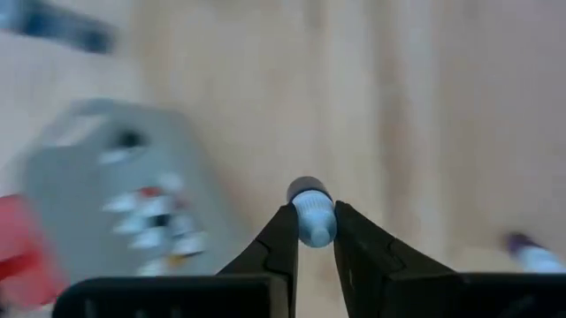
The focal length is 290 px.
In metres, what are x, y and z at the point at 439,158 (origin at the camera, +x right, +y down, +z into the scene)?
(0.121, -0.003, 0.223)

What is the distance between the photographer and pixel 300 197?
0.106 m

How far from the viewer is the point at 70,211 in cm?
27.4

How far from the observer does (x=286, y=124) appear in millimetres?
254

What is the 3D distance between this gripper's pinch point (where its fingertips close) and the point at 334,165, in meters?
0.142

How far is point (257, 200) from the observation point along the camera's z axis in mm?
273

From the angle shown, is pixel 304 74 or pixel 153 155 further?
pixel 153 155

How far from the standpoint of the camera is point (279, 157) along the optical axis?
0.855 feet

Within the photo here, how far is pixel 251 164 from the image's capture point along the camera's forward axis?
0.269 m

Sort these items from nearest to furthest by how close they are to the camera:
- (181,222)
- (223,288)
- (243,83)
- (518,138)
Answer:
1. (223,288)
2. (518,138)
3. (243,83)
4. (181,222)

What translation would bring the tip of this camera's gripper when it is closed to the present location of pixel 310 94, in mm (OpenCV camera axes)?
(12, -77, 135)

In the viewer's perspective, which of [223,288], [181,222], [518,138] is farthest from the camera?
[181,222]

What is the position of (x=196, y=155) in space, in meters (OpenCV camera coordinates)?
(-0.086, -0.007, 0.278)

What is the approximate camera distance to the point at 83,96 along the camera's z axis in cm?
31.6

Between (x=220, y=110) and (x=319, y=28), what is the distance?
114mm

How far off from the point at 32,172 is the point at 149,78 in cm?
21.7

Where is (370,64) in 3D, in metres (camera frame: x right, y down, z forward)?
(0.068, -0.077, 0.228)

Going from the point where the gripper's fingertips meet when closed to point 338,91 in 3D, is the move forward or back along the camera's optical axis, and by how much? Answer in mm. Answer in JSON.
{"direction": "forward", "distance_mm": 128}

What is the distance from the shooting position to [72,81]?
0.317 meters

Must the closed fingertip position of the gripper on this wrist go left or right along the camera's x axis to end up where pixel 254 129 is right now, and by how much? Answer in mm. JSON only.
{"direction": "left", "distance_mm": 39}

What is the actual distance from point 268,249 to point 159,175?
0.262 m

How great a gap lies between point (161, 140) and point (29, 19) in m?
0.143

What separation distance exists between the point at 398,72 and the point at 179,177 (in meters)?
0.222

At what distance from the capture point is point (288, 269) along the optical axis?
62mm

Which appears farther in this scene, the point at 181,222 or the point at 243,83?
the point at 181,222

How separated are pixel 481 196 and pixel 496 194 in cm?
1.0
